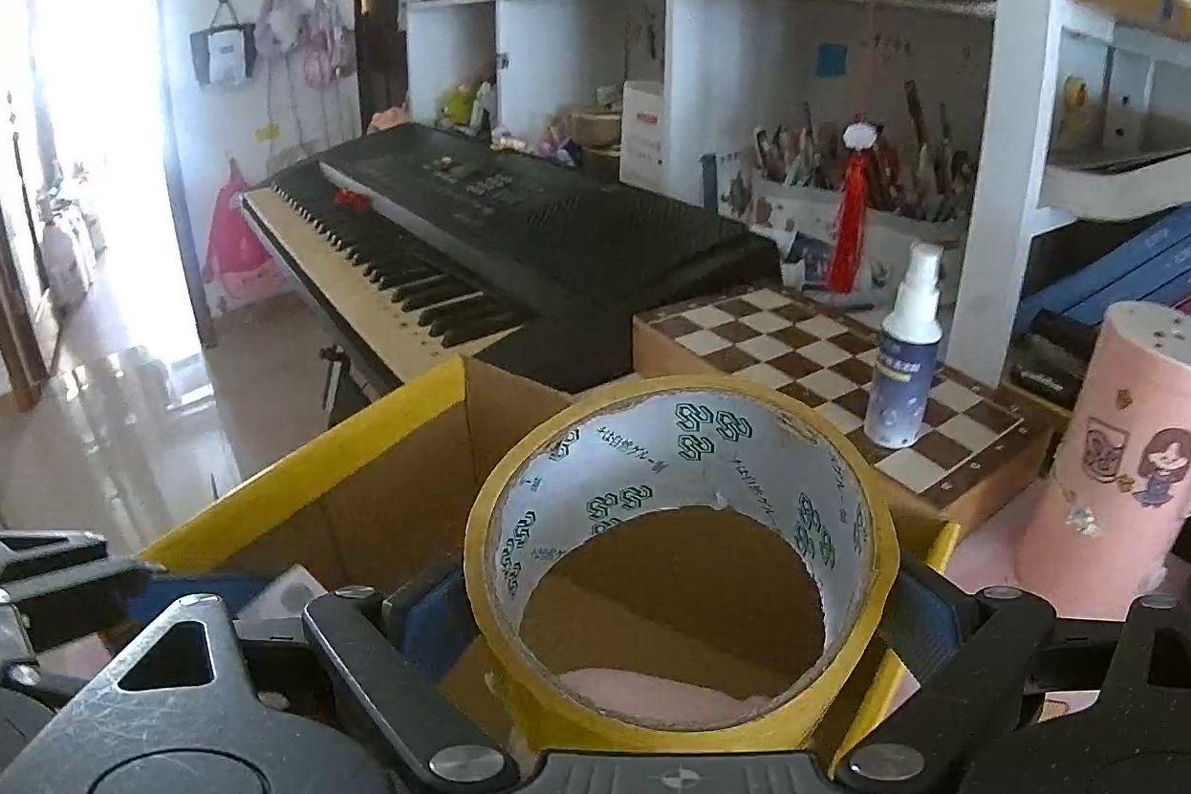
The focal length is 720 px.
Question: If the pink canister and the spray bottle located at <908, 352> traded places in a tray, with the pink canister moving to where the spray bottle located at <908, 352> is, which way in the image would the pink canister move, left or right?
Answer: left

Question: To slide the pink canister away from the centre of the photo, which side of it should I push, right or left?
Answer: left

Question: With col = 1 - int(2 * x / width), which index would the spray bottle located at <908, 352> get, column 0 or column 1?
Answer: column 0

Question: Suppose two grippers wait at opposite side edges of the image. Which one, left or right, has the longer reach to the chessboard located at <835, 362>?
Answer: left

